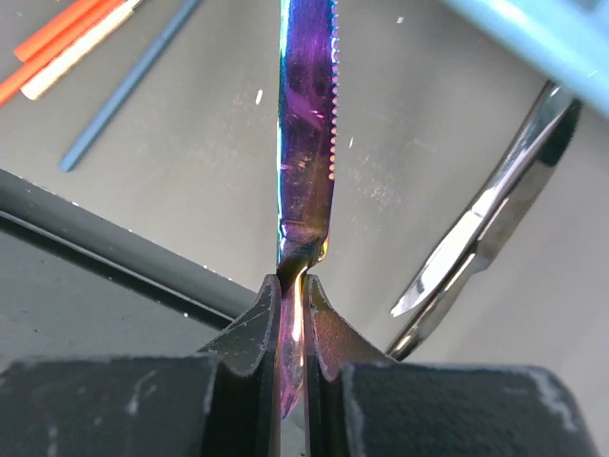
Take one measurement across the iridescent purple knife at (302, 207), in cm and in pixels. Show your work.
True size ≈ 1.9 cm
Edge pixels: (277, 207), (330, 209)
Size in the image = √((330 − 277)² + (209 − 207)²) = 53 px
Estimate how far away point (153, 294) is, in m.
0.267
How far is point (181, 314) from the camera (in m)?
0.271
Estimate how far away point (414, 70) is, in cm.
21.6
